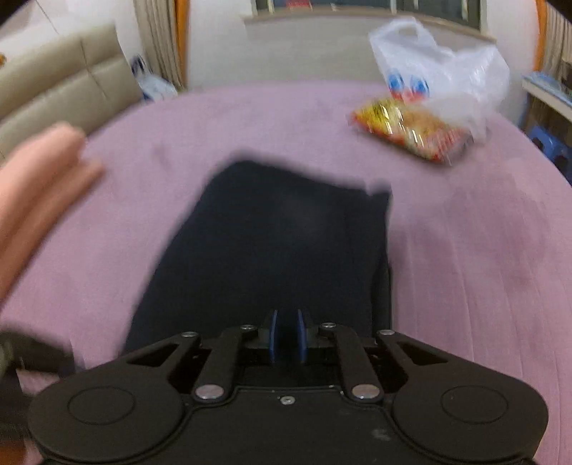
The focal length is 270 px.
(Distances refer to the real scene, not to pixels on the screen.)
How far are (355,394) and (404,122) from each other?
0.547 m

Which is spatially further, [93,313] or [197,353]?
[93,313]

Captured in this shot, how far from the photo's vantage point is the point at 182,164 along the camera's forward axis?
545 millimetres

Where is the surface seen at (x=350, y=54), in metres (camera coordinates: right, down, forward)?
(0.369, -1.185, 1.277)

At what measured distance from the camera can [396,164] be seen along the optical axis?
448 mm

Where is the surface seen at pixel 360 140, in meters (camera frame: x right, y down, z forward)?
(0.152, -0.235, 0.525)

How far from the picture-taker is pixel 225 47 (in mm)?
1375

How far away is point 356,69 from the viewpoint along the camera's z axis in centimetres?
132.7

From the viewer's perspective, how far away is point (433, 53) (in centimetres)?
56.1

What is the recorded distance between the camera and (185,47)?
4.525ft

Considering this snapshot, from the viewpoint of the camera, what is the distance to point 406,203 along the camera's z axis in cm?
36.8

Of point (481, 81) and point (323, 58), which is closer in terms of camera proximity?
point (481, 81)

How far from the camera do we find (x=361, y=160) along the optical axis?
18.31 inches

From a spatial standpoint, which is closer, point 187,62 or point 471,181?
point 471,181

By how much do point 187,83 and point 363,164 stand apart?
180.3 cm

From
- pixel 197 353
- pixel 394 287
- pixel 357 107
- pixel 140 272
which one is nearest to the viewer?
pixel 197 353

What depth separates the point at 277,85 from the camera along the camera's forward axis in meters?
0.928

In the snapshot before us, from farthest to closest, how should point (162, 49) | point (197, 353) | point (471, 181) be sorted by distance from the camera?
point (162, 49) > point (471, 181) > point (197, 353)

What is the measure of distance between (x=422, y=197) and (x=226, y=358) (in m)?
0.396

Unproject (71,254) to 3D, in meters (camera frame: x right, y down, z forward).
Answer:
(-0.414, 0.010, 0.378)

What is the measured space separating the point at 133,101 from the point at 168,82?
524 millimetres

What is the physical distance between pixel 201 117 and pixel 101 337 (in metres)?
0.737

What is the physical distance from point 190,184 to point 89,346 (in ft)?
1.120
